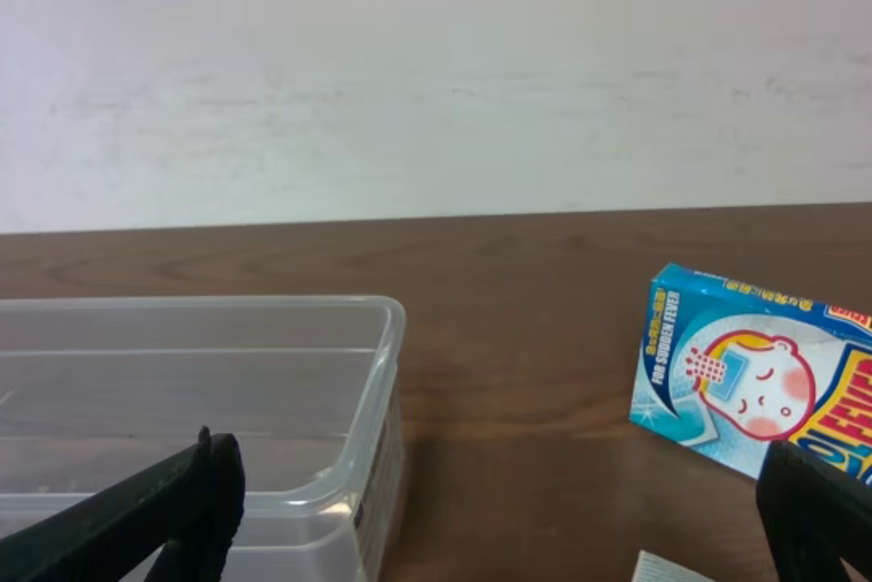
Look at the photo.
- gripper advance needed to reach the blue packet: 151 mm
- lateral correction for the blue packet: Right
